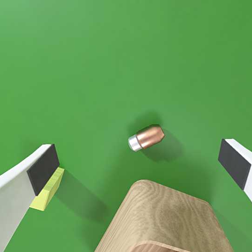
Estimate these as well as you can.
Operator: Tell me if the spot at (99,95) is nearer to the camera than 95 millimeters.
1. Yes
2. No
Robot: 2
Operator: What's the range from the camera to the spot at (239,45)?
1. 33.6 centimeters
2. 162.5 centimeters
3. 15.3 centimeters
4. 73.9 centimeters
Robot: 3
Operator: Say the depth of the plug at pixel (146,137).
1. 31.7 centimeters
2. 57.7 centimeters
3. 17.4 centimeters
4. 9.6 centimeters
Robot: 3
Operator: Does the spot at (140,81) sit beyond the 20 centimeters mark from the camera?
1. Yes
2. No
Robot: 2
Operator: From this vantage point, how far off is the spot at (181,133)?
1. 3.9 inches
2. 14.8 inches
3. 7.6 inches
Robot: 3
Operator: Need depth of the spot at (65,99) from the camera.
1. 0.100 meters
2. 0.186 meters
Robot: 2
